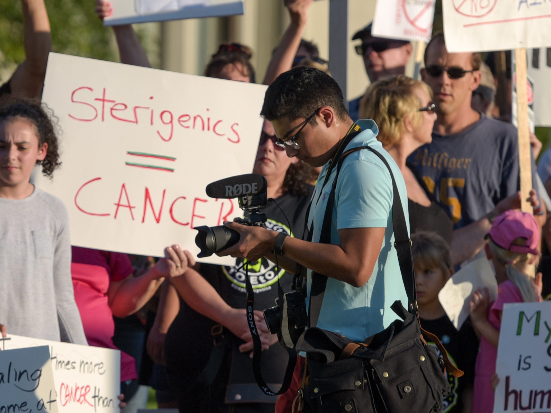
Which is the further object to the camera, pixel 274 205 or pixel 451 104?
pixel 451 104

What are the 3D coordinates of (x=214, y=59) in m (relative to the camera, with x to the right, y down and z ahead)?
(-0.30, -0.74, 14.96)

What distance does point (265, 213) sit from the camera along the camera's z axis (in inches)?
431

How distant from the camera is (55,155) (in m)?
12.1

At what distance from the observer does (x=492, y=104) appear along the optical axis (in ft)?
56.3

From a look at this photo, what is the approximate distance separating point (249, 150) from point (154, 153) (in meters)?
0.41

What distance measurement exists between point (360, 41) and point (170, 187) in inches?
275

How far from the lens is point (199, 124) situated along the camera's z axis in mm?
12611

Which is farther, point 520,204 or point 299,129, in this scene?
point 520,204

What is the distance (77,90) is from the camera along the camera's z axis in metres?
12.6

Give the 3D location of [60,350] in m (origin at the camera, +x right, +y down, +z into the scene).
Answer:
(-0.85, 0.57, 11.70)

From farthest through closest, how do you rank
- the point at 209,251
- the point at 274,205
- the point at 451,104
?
the point at 451,104 > the point at 274,205 > the point at 209,251

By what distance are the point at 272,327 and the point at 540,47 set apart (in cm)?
570

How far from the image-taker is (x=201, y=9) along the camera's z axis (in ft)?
47.3

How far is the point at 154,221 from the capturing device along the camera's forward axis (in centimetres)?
1234

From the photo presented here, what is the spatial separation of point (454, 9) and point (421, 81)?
4.10ft

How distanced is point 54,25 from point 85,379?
817 inches

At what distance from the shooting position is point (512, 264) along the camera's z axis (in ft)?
41.1

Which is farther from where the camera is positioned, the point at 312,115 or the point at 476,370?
the point at 476,370

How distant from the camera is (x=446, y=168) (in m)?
13.8

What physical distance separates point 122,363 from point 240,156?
122 centimetres

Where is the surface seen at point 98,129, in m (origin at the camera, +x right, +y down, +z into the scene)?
(-0.75, -0.33, 12.59)

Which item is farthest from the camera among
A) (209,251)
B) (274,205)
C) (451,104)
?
(451,104)
